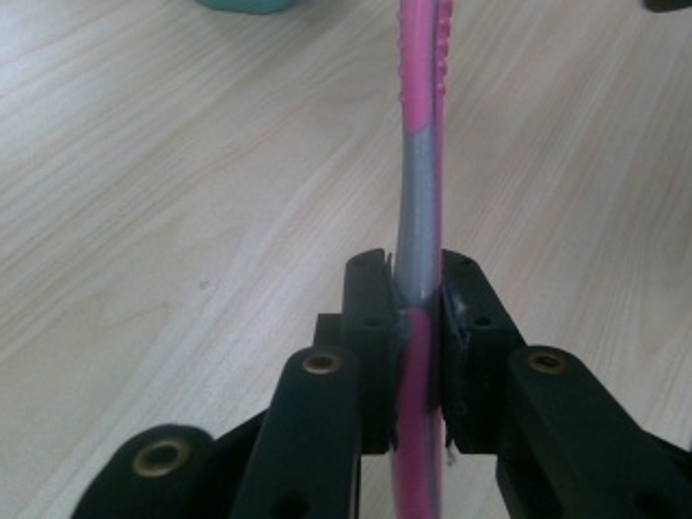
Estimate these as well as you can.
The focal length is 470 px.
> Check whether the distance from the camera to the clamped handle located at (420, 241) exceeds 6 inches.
no
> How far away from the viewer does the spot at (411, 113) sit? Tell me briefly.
The camera is 2.8 inches from the spot at (411, 113).
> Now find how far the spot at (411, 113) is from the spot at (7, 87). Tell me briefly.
approx 8.5 inches
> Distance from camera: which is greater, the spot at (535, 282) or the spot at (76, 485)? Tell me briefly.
The spot at (535, 282).
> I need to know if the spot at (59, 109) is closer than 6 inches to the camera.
no
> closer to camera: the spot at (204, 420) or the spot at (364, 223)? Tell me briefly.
The spot at (204, 420) is the nearer one.
